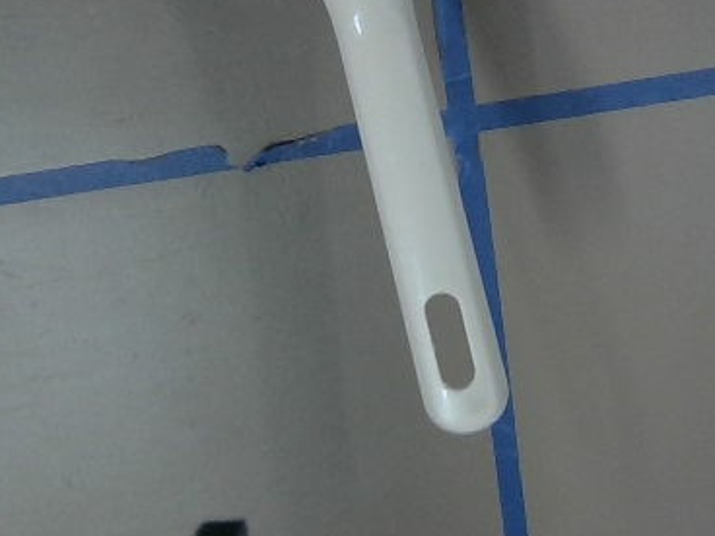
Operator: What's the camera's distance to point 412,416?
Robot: approx. 36.2 cm
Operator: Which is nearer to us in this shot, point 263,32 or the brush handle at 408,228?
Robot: the brush handle at 408,228
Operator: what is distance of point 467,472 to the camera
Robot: approx. 37.3 cm
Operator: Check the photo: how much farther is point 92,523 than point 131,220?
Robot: approx. 5.2 cm
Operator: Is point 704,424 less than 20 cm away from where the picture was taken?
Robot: no
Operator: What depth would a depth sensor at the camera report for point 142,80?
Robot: approx. 31.1 cm
